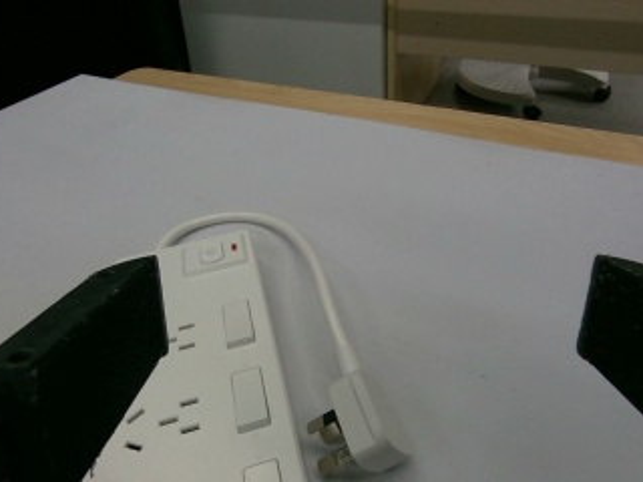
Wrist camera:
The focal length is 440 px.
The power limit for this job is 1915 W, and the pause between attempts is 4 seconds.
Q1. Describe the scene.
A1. A white power strip with switches lies on a pale tabletop with a wooden edge, its cord curving round to a plug beside it. Two dark gripper fingers show at the left and right edges. Part of a chair base is visible on the floor in the background.

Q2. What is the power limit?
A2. The power limit is 1915 W.

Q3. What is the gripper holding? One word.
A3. Nothing

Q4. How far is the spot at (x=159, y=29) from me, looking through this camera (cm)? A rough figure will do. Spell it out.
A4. one hundred twenty-nine centimetres

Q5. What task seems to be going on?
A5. The robot seems to be getting ready to handle a power strip or its plug.

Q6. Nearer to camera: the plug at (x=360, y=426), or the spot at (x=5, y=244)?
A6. the plug at (x=360, y=426)

